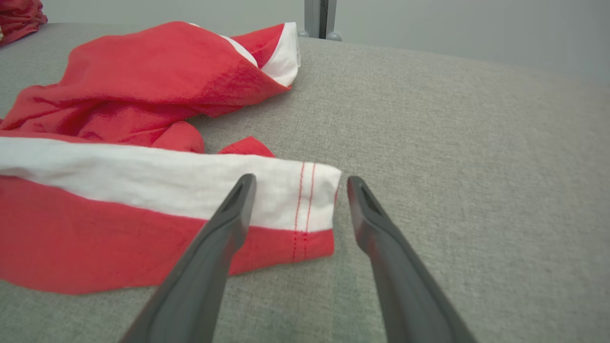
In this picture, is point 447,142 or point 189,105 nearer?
point 189,105

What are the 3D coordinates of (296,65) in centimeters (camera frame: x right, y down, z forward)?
(-0.6, -8.6, 19.4)

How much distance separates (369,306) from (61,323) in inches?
5.86

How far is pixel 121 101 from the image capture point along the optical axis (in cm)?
13.6

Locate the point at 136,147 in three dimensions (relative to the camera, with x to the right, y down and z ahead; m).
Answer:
(-0.081, -0.010, 0.112)

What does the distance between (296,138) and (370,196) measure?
0.09 meters

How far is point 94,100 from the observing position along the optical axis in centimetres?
13.3

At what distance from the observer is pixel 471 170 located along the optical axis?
0.15 m

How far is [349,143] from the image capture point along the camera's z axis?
168mm

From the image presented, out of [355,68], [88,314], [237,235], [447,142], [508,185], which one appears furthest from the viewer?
[355,68]

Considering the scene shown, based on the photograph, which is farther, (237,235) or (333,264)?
(333,264)

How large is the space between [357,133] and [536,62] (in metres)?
0.59

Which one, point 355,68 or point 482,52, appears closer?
point 355,68

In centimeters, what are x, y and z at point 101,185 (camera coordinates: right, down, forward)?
(-9.8, 0.8, 11.1)

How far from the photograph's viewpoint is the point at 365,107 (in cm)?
19.3

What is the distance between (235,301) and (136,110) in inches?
4.81

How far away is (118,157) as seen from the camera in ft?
0.35

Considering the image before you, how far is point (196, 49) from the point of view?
0.15m

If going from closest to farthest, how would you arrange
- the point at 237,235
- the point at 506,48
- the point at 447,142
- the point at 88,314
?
1. the point at 237,235
2. the point at 88,314
3. the point at 447,142
4. the point at 506,48

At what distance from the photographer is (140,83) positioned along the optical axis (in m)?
0.13

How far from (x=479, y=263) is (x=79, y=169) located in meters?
0.21

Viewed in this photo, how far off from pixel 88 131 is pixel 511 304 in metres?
0.25

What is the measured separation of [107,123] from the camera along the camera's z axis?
13.6 cm
